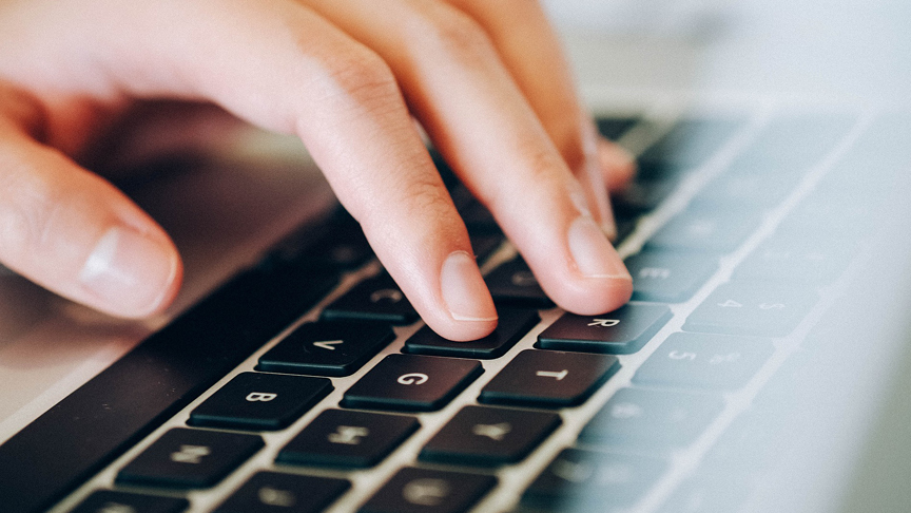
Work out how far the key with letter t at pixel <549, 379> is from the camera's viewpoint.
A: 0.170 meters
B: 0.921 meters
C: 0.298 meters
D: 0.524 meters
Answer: A
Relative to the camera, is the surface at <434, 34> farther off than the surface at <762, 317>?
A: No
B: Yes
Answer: B
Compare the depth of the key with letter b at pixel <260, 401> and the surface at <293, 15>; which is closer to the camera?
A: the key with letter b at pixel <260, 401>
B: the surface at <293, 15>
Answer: A
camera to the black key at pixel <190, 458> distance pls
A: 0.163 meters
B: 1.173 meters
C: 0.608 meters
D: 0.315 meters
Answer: A
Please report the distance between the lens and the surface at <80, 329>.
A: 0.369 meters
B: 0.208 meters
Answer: B
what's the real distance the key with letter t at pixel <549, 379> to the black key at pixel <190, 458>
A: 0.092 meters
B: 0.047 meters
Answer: B
